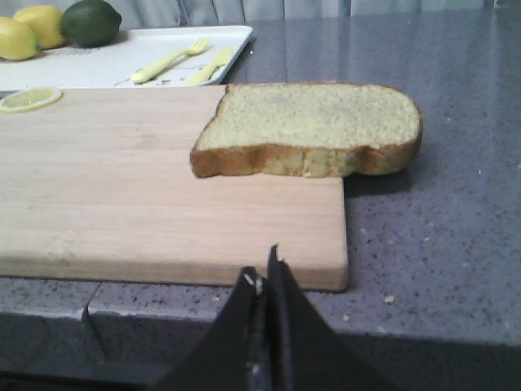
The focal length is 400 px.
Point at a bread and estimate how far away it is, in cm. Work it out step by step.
Pixel: (310, 129)
Edges: (203, 129), (421, 129)
Size in pixels = 421 - 203 = 218 px
Real size ≈ 13.9 cm
Distance from the camera = focal length * real size / size in pixels = 400 * 13.9 / 218 = 25.5 cm
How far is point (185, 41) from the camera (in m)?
0.608
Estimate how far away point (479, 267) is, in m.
0.193
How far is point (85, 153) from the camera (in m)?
0.289
